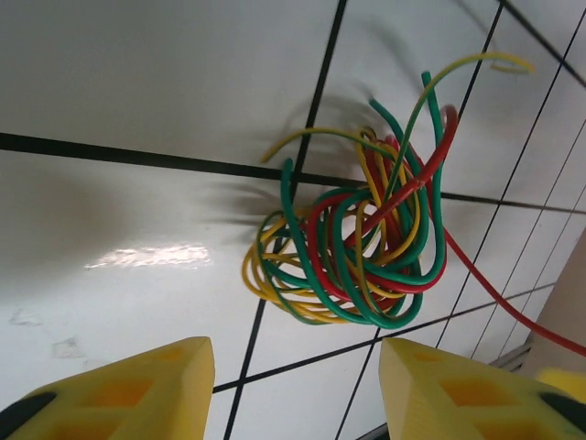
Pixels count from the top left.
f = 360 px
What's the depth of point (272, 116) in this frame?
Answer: Approximately 12.5 cm.
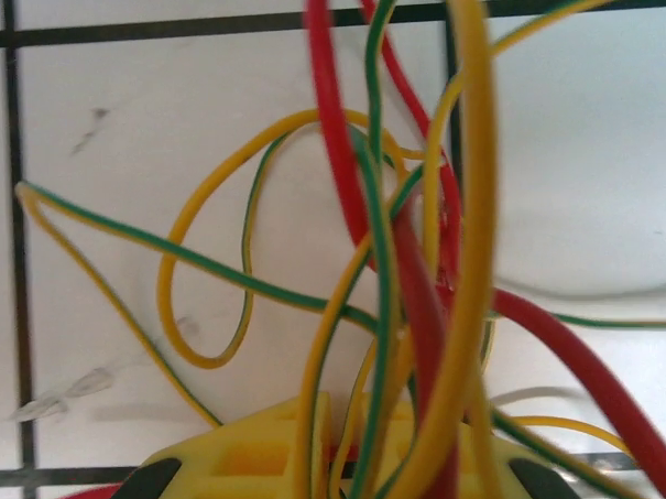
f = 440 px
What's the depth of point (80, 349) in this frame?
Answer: Approximately 9.8 cm.
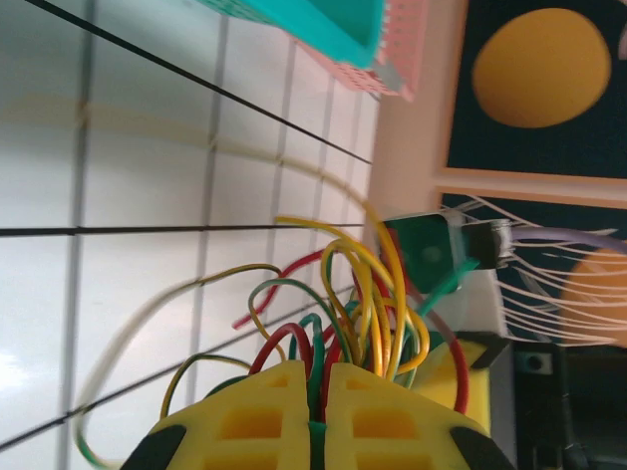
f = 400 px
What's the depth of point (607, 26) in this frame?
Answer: Approximately 56.4 cm.
